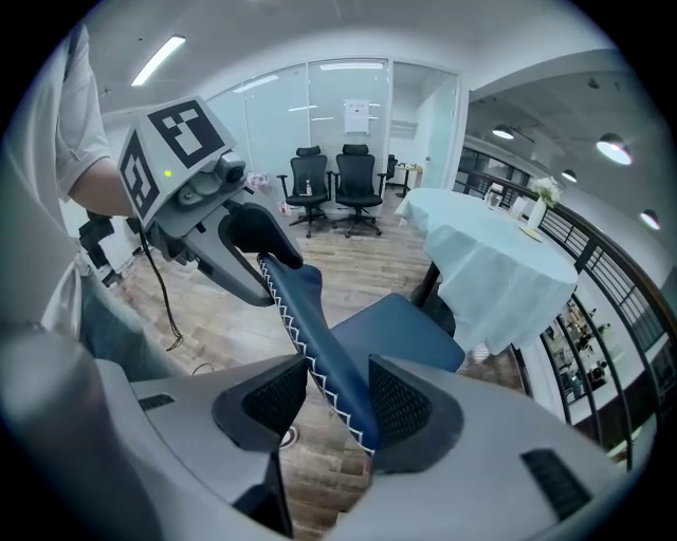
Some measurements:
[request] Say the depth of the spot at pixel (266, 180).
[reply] 6.6 ft
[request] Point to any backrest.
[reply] (316, 339)
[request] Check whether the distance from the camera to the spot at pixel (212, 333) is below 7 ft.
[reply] yep
